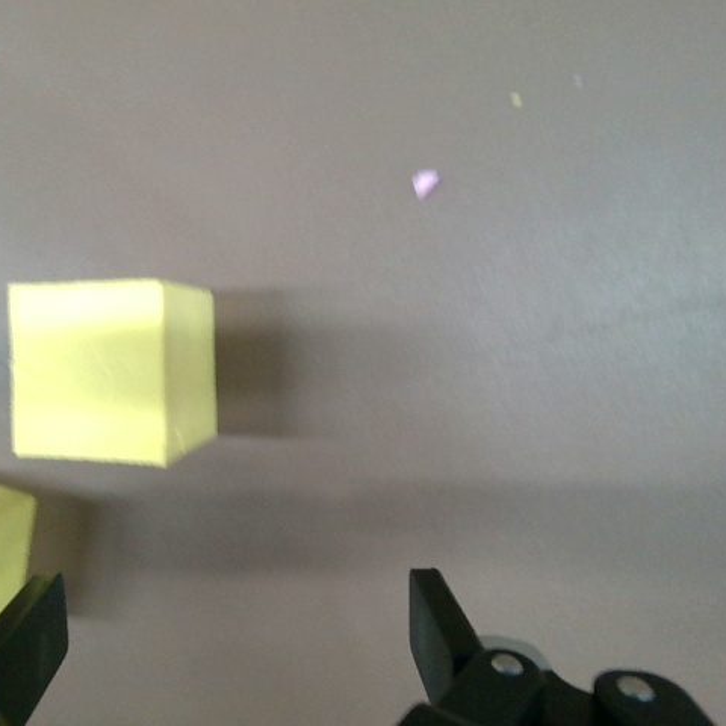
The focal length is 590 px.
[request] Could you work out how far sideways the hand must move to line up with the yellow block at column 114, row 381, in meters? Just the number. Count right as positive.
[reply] -0.048
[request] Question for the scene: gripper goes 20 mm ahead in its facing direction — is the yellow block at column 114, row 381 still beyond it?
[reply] yes
